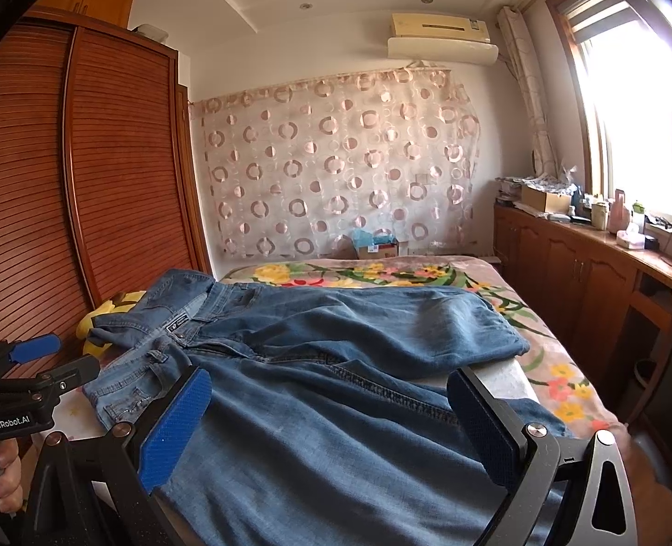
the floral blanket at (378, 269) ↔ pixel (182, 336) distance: 1120 mm
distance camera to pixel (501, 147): 1805 mm
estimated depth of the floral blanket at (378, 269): 1414 mm
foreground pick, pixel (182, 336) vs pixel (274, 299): pixel (182, 336)
